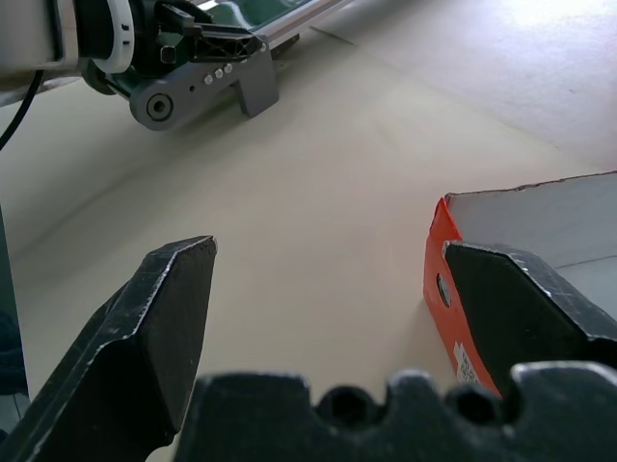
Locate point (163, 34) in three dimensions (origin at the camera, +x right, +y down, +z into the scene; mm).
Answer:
(-96, -134, 258)

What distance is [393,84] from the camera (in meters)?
0.35

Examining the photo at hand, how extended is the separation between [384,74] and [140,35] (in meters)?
0.22

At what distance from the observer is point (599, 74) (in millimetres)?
328

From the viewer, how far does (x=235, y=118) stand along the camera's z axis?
35.3cm

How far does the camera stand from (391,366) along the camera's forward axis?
18.6cm

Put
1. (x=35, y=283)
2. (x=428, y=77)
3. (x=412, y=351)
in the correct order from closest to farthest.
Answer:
(x=412, y=351) → (x=35, y=283) → (x=428, y=77)

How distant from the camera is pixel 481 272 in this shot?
0.279ft

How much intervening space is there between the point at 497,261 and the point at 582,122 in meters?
0.28

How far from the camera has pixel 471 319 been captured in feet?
0.30

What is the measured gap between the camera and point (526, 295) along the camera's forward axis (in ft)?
0.23

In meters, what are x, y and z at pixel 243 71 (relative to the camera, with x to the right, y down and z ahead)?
(-0.050, -0.133, 0.318)

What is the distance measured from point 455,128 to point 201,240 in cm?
26.5

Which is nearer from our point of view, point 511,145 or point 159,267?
point 159,267

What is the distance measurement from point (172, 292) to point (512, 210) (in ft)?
0.53

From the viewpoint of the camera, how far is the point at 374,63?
38.0 cm

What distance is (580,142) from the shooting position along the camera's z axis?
0.27 m

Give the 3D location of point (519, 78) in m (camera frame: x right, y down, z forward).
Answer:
(0.191, -0.135, 0.336)

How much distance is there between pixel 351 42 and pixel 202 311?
1.299 feet

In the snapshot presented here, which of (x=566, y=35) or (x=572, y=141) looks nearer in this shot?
(x=572, y=141)

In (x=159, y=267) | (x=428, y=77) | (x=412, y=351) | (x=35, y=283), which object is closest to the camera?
(x=159, y=267)

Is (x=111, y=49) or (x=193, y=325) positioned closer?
(x=193, y=325)

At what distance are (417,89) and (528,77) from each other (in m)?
0.10
